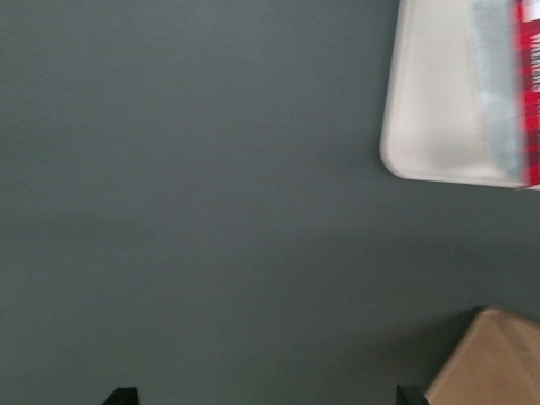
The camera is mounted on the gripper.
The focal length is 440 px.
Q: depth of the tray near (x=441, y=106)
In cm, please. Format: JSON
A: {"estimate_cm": 43.8}
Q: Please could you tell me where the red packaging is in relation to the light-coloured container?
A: In or on the container
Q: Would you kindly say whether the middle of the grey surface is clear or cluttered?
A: The middle of the grey surface is clear.
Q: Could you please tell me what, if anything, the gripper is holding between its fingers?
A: Nothing
